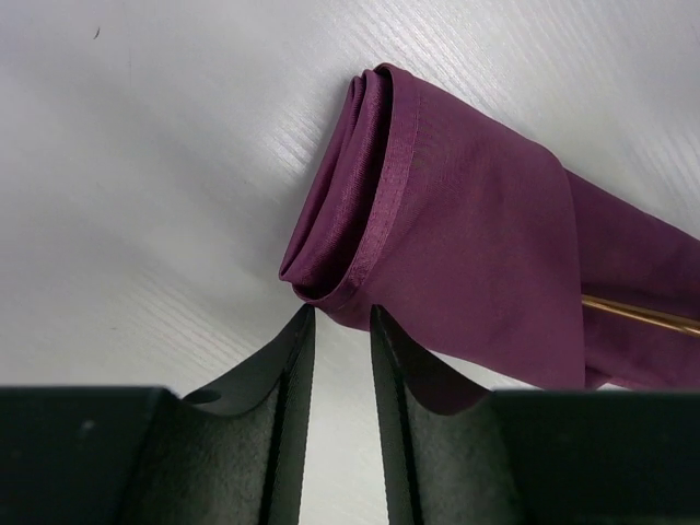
The 3D distance between the case at x=470, y=218 and the surface at x=500, y=191 comes to 1.5 centimetres.
In camera coordinates, the surface at x=203, y=252 has a depth of 15.9 centimetres.
The case at x=470, y=218 has a depth from the camera of 15.7 centimetres.
The depth of the surface at x=662, y=140 is 19.6 centimetres.
The surface at x=296, y=108 has a depth from the camera of 15.3 centimetres.
